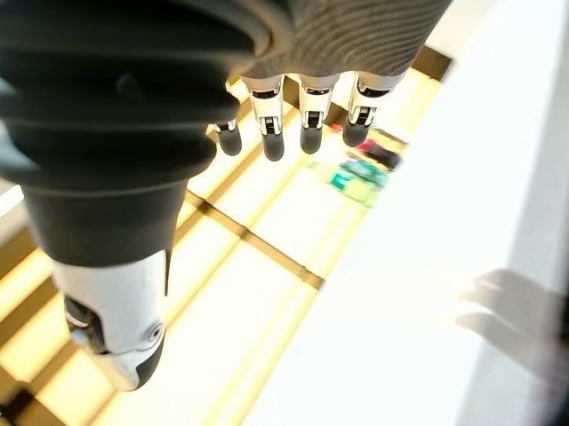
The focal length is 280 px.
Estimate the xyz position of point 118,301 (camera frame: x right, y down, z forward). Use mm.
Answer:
(-59, 29, 109)

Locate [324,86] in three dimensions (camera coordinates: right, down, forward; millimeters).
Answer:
(29, -78, 156)

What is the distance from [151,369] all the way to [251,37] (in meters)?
0.147

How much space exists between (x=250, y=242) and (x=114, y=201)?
84.9 centimetres

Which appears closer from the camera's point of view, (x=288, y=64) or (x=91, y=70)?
(x=91, y=70)

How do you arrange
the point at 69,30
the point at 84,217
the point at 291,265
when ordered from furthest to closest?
the point at 291,265 → the point at 84,217 → the point at 69,30

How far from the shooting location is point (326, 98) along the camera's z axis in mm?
174

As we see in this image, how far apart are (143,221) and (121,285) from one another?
43mm

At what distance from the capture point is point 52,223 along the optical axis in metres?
0.071

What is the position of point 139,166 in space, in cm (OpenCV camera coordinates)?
(-3.0, -1.4, 6.4)

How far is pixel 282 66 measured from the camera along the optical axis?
0.116m

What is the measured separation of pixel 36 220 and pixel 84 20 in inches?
1.96

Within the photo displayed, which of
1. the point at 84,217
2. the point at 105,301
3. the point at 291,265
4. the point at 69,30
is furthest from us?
the point at 291,265

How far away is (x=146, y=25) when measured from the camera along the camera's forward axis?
0.162ft

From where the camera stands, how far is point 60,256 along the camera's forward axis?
8.4cm

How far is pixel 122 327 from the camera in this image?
118 mm

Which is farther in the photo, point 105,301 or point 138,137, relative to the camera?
point 105,301

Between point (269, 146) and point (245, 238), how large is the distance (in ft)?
2.362

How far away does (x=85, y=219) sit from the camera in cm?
7.1

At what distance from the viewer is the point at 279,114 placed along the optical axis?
0.191 m

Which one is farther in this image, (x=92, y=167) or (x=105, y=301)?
(x=105, y=301)

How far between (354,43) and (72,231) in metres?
0.112

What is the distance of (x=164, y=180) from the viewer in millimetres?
68
